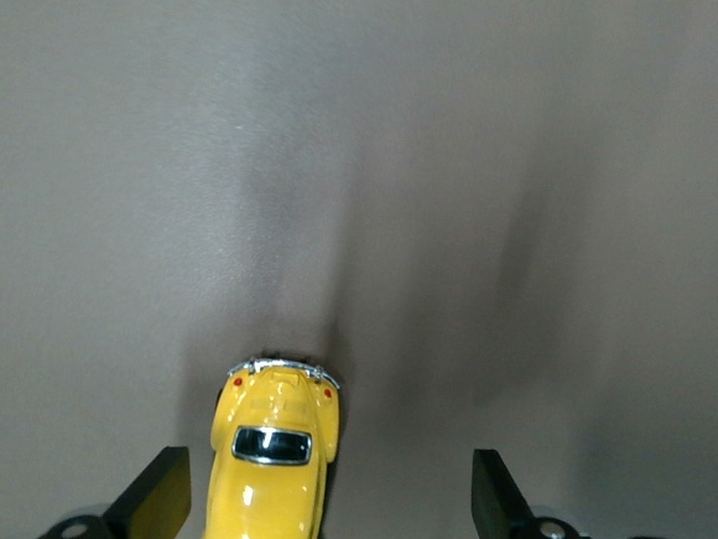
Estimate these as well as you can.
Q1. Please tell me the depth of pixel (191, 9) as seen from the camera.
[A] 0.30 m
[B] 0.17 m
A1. [B]

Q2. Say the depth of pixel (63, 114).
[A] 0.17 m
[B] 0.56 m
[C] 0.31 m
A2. [A]

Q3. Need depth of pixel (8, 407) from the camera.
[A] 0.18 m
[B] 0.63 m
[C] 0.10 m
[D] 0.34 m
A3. [A]

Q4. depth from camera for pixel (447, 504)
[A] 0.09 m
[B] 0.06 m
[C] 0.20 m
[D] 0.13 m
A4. [C]

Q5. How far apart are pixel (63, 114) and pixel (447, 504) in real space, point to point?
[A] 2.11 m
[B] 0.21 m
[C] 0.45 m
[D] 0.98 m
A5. [B]

